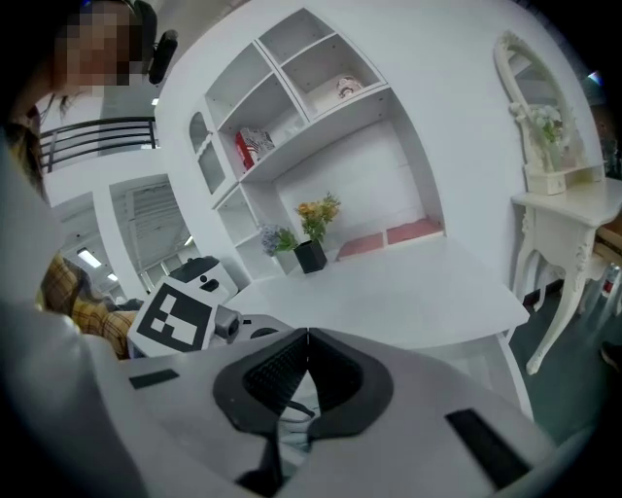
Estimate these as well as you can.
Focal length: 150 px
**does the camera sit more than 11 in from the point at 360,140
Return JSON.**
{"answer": true}

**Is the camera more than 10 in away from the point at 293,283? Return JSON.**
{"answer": true}

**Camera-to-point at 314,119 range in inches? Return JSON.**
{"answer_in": 15}

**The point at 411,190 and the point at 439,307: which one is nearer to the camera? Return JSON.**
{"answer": "point at 439,307"}

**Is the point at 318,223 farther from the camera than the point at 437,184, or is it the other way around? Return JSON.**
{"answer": "point at 318,223"}

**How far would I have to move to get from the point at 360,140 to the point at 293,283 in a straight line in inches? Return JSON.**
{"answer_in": 28}

